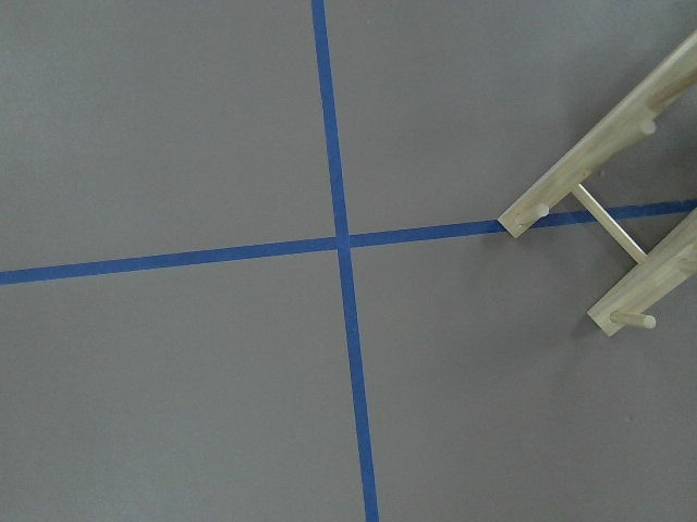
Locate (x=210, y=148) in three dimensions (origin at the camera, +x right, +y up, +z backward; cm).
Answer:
(-10.8, 9.0, -39.4)

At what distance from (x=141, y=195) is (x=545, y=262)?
31.8cm

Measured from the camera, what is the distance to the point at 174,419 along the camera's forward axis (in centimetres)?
38.6

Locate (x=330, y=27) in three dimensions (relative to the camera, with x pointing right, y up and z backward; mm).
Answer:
(-15, 187, -399)

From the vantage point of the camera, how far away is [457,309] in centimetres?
39.2

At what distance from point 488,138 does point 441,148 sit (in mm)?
38

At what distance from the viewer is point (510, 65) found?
1.314 ft

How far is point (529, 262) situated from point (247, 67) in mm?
268

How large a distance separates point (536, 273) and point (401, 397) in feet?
0.467

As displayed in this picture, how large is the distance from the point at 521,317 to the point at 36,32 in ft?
1.446

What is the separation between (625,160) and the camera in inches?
15.70

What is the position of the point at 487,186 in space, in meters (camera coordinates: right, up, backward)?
(0.108, 0.061, -0.396)

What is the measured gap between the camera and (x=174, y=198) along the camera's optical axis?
393mm

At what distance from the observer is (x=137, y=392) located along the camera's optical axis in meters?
0.386

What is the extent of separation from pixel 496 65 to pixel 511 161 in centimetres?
7.7

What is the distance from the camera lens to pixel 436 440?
0.389 meters

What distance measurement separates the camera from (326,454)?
15.22 inches

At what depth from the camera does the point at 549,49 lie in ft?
1.317
